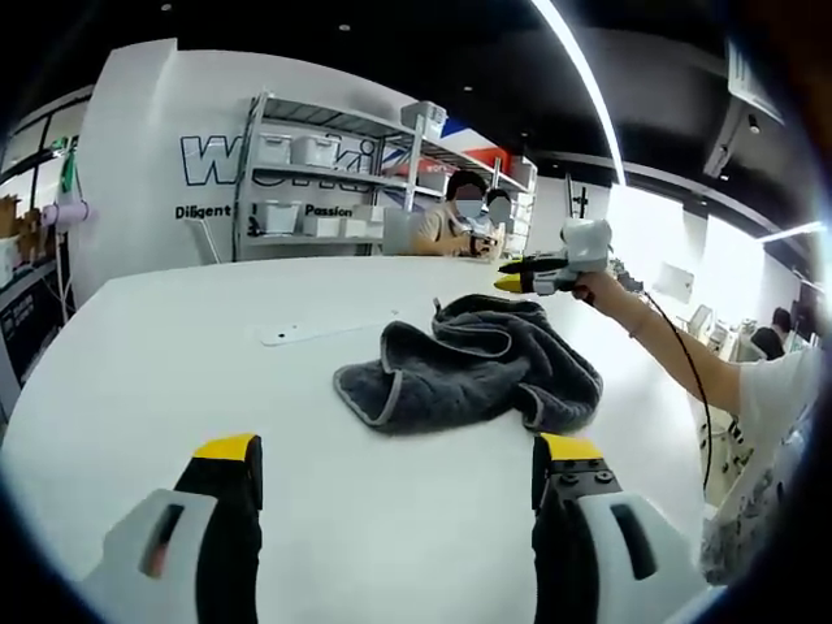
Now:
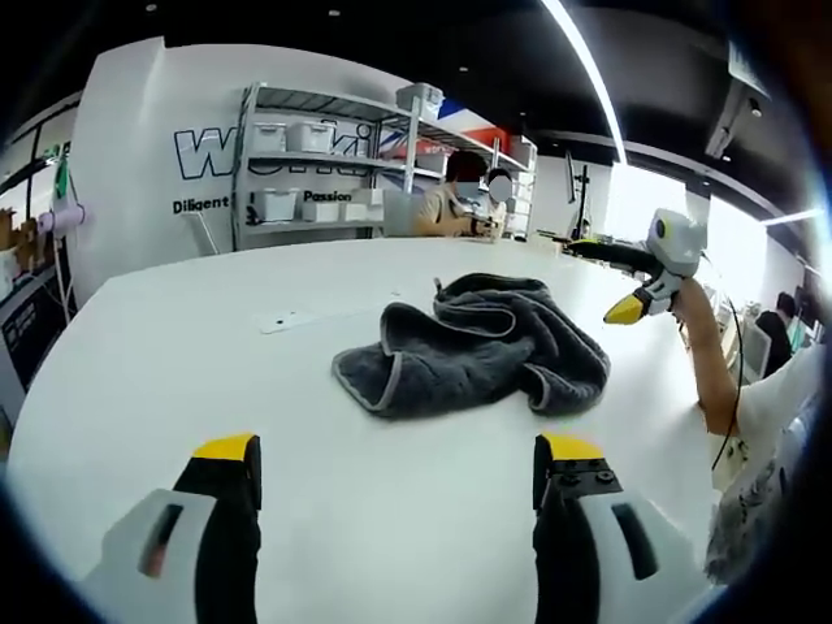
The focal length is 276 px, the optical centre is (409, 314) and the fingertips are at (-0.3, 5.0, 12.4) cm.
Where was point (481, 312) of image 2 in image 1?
[478, 333]
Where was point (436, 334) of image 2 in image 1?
[434, 353]
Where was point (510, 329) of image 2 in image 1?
[506, 350]
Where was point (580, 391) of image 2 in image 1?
[573, 410]
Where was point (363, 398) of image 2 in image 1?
[363, 413]
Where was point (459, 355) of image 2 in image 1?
[456, 374]
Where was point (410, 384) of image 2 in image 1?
[409, 401]
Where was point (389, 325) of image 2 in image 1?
[389, 343]
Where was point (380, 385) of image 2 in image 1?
[380, 401]
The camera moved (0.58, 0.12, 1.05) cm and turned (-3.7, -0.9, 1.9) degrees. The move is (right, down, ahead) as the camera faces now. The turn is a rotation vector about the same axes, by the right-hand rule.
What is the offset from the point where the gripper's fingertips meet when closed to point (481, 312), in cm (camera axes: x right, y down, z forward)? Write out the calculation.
Same point in image 1: (478, 333)
Lens distortion: small
With the camera's turn undone = (478, 333) rotated by (3.7, 0.9, -1.9) degrees = (483, 313)
Disparity in x = 483 - 481 = 2 px, too small to triangulate
Depth ≈ 35.1 cm
Right of the camera ≈ 9.4 cm
Down from the camera ≈ -0.3 cm
Offset = (right, down, depth) - fingertips = (9.4, -0.3, 35.1) - (-0.3, 5.0, 12.4) = (9.7, -5.3, 22.7) cm
Between the fingers? no
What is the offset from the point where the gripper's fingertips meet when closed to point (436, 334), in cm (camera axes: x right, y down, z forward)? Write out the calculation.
Same point in image 1: (434, 353)
Lens distortion: small
With the camera's turn undone = (434, 353) rotated by (3.7, 0.9, -1.9) degrees = (439, 334)
Disparity in x = 439 - 436 = 3 px, too small to triangulate
Depth ≈ 32.9 cm
Right of the camera = (x - centre x) * depth / focal length = (436 - 409) * 32.9 / 276 = 3.2 cm
Down from the camera = (y - centre y) * depth / focal length = (334 - 314) * 32.9 / 276 = 2.4 cm
Offset = (right, down, depth) - fingertips = (3.2, 2.4, 32.9) - (-0.3, 5.0, 12.4) = (3.5, -2.6, 20.5) cm
Between the fingers? no
